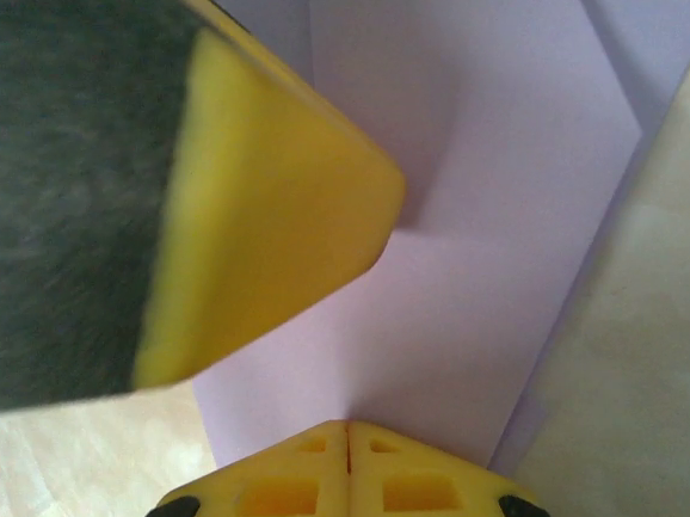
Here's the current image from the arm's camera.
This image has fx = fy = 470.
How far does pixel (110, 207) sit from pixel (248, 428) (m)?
0.083m
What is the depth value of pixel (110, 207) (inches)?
1.5in
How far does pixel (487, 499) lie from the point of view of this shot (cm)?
6.2cm
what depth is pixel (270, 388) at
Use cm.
10.4cm
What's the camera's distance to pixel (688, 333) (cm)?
6.5cm
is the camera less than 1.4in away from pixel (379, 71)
no
